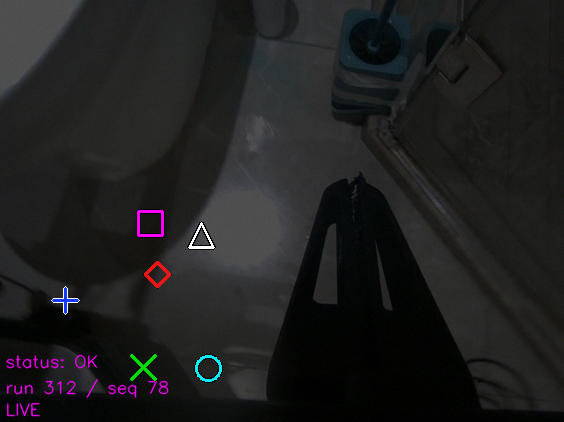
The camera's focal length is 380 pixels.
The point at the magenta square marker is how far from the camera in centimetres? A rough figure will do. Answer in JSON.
{"answer_cm": 65}
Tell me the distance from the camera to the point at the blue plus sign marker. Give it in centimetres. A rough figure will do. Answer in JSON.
{"answer_cm": 62}
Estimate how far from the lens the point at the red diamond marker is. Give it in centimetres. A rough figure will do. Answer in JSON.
{"answer_cm": 63}
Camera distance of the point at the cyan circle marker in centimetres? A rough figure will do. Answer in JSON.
{"answer_cm": 59}
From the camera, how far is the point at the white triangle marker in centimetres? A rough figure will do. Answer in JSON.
{"answer_cm": 64}
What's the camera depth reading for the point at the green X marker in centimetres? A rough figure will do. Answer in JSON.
{"answer_cm": 59}
